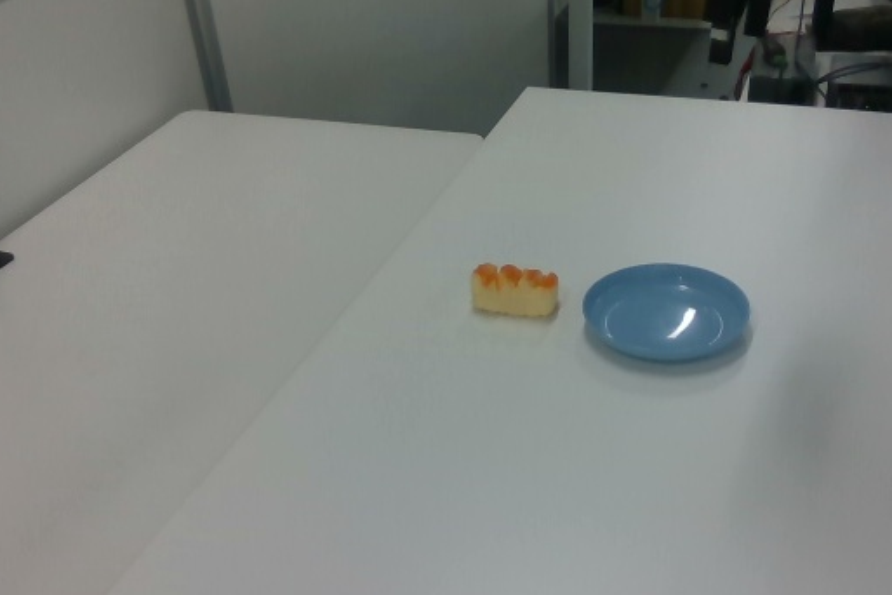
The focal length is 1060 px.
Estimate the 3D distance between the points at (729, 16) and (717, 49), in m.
0.045
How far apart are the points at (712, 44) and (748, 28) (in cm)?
10.1
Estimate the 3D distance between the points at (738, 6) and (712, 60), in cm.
5.8
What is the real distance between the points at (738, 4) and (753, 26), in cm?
10.2
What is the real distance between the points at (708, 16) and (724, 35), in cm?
2.9
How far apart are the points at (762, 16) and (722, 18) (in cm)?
12.0
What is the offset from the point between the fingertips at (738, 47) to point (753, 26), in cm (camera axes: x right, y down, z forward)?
2.3, -2.9, 2.4
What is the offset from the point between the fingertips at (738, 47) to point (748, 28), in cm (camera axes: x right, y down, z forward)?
1.8, -2.9, 2.8
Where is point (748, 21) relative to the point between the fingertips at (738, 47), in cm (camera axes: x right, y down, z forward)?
1.7, -3.5, 2.4
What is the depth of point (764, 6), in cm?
108.6
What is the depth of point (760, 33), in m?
1.103
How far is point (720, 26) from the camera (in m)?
1.016
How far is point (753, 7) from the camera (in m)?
1.093
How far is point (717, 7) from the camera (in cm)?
101.8
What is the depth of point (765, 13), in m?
1.089
